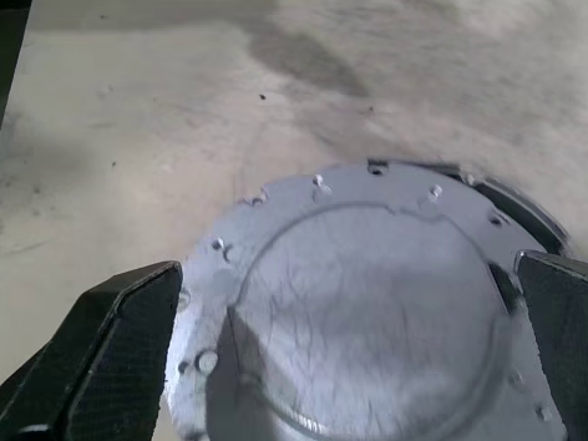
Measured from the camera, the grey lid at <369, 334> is 0.107 metres away.
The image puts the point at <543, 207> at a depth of 0.162 metres.
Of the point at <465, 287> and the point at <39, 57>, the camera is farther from the point at <39, 57>.
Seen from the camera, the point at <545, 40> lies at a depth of 0.209 metres.
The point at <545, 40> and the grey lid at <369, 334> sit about 0.171 metres from each other.
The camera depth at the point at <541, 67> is 0.200 metres.
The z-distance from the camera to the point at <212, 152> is 0.184 metres.
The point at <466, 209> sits 0.118 metres from the camera.
